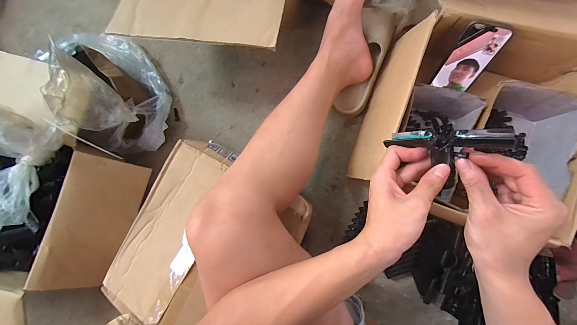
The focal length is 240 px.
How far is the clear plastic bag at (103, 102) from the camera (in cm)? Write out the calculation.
Edges: (41, 93), (171, 93)
Physical size ~ 25.6 cm
Size in the image = 171 - 41 = 130 px
Distance from the camera = focal length * physical size / size in the image = 240 * 25.6 / 130 = 47.3 cm
